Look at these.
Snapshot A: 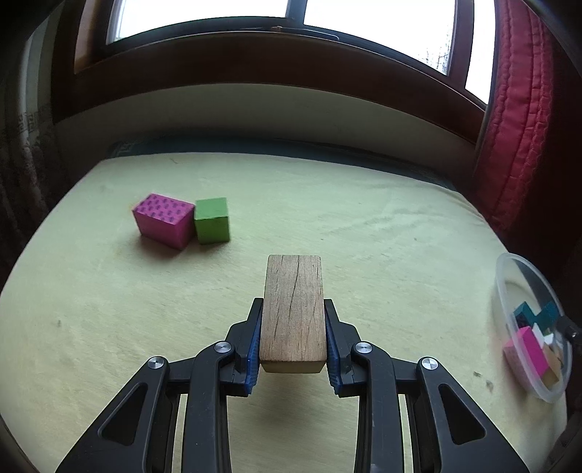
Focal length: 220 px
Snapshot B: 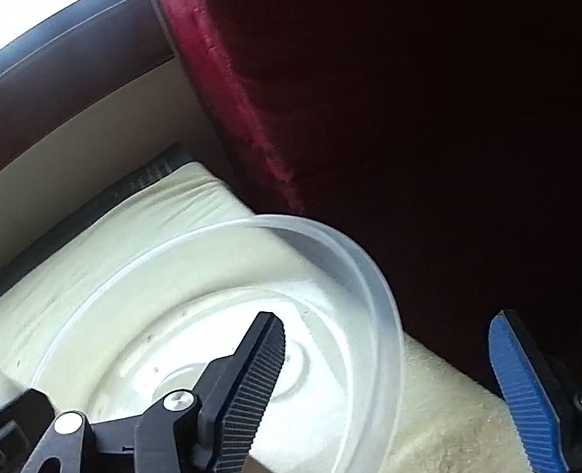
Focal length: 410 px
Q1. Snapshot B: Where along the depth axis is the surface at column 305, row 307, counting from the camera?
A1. Approximately 22.0 cm

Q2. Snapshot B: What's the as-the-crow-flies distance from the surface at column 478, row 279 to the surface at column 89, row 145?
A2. Approximately 59.6 cm

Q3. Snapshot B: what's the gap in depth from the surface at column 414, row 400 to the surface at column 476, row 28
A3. Approximately 25.3 cm

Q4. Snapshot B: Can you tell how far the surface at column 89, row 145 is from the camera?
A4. Approximately 52.7 cm

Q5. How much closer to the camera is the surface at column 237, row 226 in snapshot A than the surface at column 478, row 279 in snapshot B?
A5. 34.3 cm

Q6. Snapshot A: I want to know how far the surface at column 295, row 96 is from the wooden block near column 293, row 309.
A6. Approximately 40.6 cm

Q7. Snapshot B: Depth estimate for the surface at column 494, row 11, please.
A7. Approximately 41.2 cm

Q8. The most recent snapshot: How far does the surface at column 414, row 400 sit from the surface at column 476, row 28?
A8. Approximately 43.7 cm

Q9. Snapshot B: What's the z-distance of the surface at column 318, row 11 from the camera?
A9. Approximately 33.5 cm

